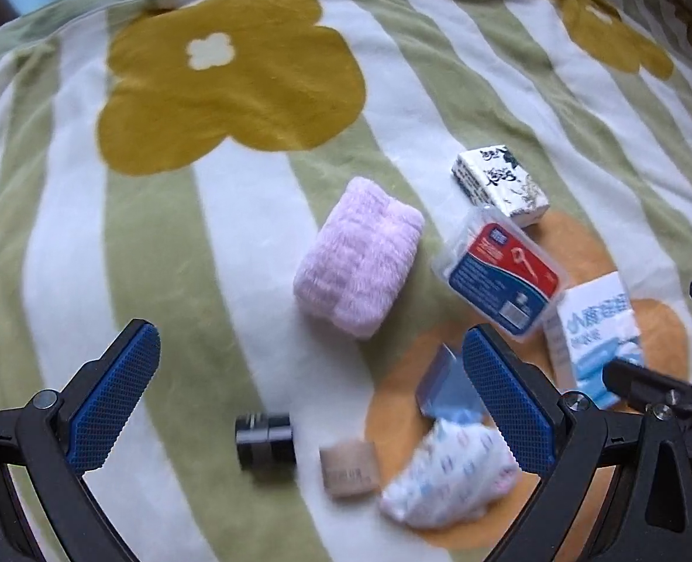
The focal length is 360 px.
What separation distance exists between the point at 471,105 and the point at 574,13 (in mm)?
338

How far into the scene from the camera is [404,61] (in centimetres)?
28.1

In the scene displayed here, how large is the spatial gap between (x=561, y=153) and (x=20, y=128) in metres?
0.538

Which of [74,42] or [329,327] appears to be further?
[74,42]

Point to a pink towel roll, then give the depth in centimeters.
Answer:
(359,254), 21.1 centimeters

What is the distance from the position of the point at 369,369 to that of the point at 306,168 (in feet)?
0.468

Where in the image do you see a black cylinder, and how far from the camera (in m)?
[264, 440], 0.192 m

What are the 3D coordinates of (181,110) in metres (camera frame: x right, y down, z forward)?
(-0.134, -0.136, 0.248)

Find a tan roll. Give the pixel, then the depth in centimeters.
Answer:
[349, 460], 19.9 centimeters

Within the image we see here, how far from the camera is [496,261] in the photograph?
209 mm

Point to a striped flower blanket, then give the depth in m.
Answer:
(37, 238), 0.196 m

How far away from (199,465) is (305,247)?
0.151 meters

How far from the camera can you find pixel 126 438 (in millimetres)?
171

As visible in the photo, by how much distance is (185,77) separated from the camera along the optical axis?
0.255 metres

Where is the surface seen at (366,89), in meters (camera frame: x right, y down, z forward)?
(0.019, -0.156, 0.268)

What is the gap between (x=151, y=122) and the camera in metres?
0.244

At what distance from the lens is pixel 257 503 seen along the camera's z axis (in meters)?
0.188

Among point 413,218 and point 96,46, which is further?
point 96,46

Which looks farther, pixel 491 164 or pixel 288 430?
pixel 491 164

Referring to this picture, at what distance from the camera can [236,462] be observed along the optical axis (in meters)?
0.190

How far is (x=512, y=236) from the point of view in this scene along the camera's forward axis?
20.8 centimetres
